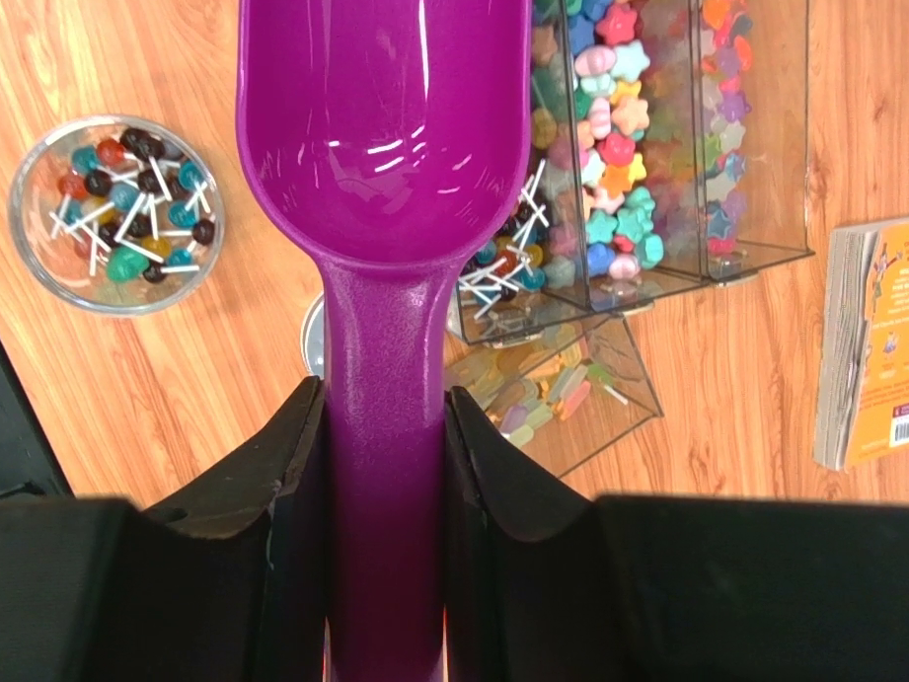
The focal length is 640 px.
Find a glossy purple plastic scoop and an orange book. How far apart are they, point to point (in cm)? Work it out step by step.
Glossy purple plastic scoop: pixel (384, 51), depth ≈ 11.6 cm
Orange book: pixel (897, 259), depth ≈ 48.5 cm
Gap in the image plane ≈ 39.1 cm
Depth gap = 48.5 - 11.6 = 36.9 cm
Distance = sqrt(gap in the image plane^2 + depth gap^2) = sqrt(39.1^2 + 36.9^2) = 53.8 cm
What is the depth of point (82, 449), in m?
0.374
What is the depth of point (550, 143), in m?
0.387
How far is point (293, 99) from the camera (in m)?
0.119
